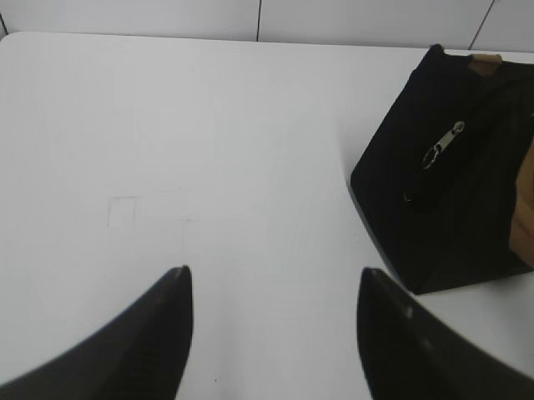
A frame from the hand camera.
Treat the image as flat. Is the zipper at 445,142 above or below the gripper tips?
above
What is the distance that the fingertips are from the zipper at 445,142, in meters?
0.266
